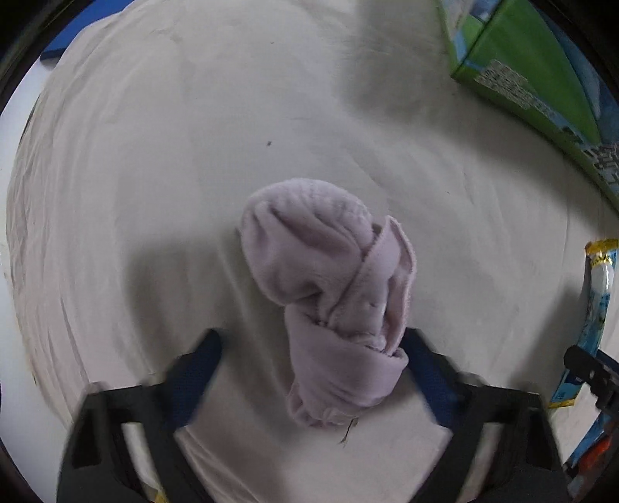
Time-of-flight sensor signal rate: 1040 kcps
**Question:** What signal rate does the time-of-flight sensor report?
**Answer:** The time-of-flight sensor reports a signal rate of 1040 kcps.

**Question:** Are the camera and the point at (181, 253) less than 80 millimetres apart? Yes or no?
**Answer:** No

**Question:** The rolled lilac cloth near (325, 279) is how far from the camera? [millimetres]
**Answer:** It's about 75 millimetres away.

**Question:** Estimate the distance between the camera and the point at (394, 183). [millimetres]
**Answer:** That's 97 millimetres.

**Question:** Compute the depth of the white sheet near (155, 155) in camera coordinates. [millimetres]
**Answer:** Depth: 105 millimetres.

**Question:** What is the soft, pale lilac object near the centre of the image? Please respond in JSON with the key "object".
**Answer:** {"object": "bunched cloth"}

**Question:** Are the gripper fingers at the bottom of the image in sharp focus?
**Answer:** No, the gripper fingers appear blurred.

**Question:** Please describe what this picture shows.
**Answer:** The picture shows a bunched piece of soft fabric on a pale, wrinkled sheet, with the dark fingers of a gripper on either side of it and some colourful packaging near the right edge.

